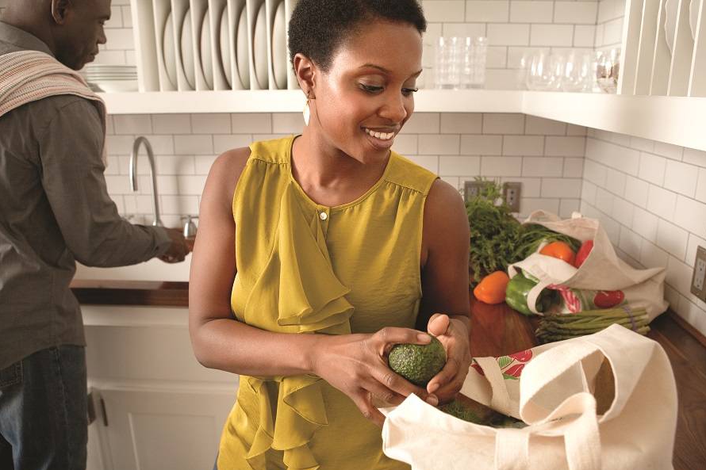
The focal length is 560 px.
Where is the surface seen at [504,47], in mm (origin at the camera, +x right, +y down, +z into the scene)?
(606, -750, 2203)

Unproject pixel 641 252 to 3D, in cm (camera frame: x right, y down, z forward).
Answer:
(90, 5, 170)

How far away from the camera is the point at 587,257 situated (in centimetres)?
149

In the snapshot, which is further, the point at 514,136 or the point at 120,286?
the point at 514,136

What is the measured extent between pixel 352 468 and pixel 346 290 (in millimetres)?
334

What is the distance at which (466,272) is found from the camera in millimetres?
997

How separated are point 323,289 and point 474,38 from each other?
138cm

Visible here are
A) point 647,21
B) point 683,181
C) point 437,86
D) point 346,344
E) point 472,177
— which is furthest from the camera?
point 472,177

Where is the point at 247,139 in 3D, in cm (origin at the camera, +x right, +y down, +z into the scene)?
(-46, -41, 242)

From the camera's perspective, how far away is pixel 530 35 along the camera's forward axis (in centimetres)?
218

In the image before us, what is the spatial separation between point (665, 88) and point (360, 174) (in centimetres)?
67

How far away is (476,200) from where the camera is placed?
6.34 ft

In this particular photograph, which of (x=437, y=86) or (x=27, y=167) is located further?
(x=437, y=86)

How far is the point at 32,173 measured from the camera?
1.30 m

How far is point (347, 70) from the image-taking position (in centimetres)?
84

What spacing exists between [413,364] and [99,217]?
962 millimetres

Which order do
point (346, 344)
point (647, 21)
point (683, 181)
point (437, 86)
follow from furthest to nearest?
1. point (437, 86)
2. point (683, 181)
3. point (647, 21)
4. point (346, 344)

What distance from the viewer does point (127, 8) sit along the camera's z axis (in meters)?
2.32

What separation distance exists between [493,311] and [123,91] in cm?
158

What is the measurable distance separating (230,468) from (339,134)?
66 centimetres

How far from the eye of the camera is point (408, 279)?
951 millimetres

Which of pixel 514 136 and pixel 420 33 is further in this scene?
pixel 514 136

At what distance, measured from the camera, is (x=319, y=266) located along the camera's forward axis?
0.92 m
